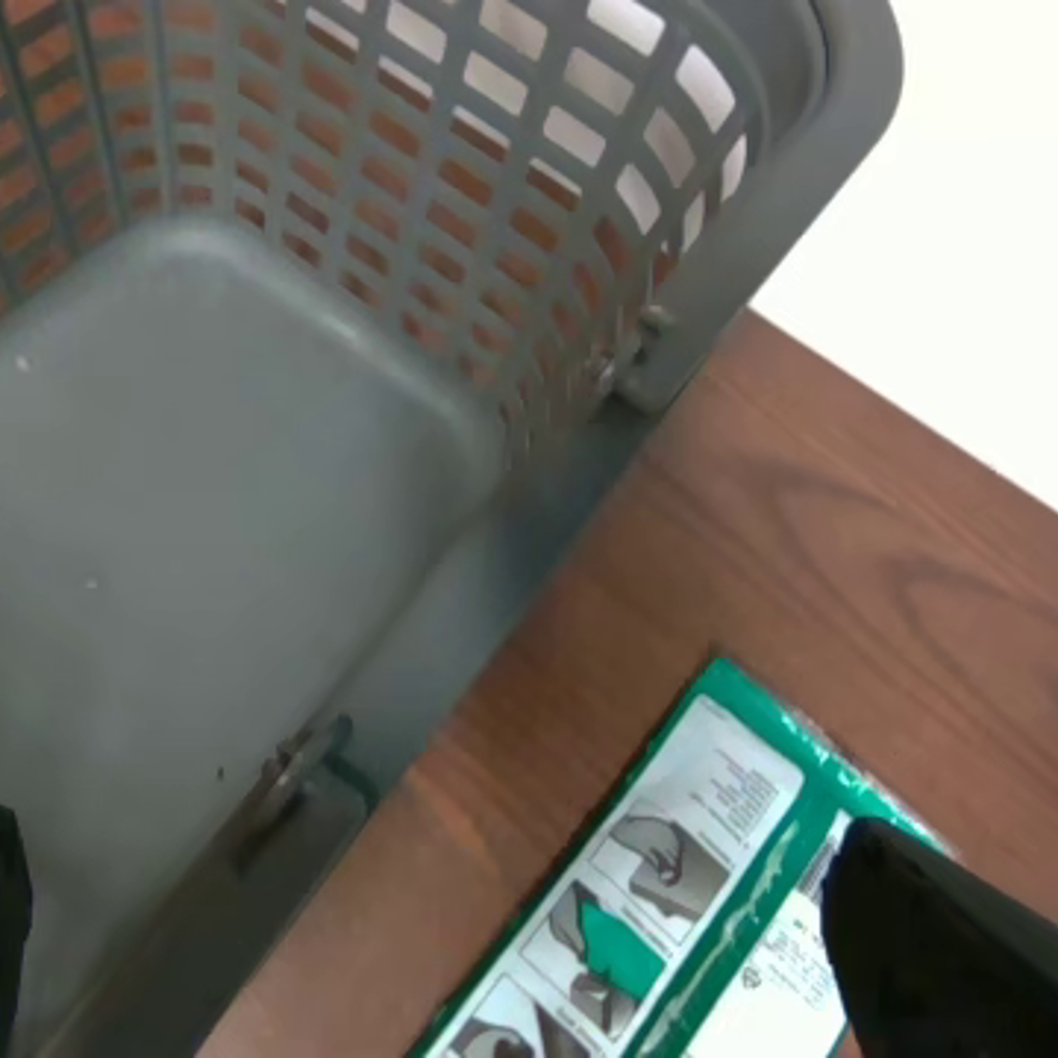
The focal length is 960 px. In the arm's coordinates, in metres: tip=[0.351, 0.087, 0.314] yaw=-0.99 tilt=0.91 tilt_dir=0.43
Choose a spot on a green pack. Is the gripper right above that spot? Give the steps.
Green pack: at (656, 959)
Going straight down, the gripper lands at: (281, 953)
Gap right in the image: about 0.153 m
Gap up in the image: about -0.001 m
Image right, in the arm's axes = (cos(yaw), sin(yaw)) = (cos(-0.99), sin(-0.99)) = (0.549, -0.836)
Image up, in the arm's axes = (-sin(yaw), cos(yaw)) = (0.836, 0.549)
Move = gap right * image right + gap up * image up = 0.153 * (0.549, -0.836) + (-0.001) * (0.836, 0.549) = (0.083, -0.128) m
Target = tip + move = (0.351, 0.087) + (0.083, -0.128) = (0.434, -0.041) m
Distance to move = sqrt(0.083^2 + (-0.128)^2) = 0.153 m
Lined up (within 0.02 m)? 0.153 >= 0.02, so no
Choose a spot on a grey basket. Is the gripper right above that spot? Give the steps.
Grey basket: at (398, 221)
Going straight down, the gripper lands at: (281, 953)
Gap right in the image: about 0.024 m
Gap up in the image: about 0.290 m
Image right, in the arm's axes = (cos(yaw), sin(yaw)) = (cos(-0.99), sin(-0.99)) = (0.549, -0.836)
Image up, in the arm's axes = (-sin(yaw), cos(yaw)) = (0.836, 0.549)
Move = gap right * image right + gap up * image up = 0.024 * (0.549, -0.836) + 0.290 * (0.836, 0.549) = (0.256, 0.139) m
Target = tip + move = (0.351, 0.087) + (0.256, 0.139) = (0.607, 0.226) m
Distance to move = sqrt(0.256^2 + 0.139^2) = 0.291 m
Lined up (within 0.02 m)? 0.291 >= 0.02, so no
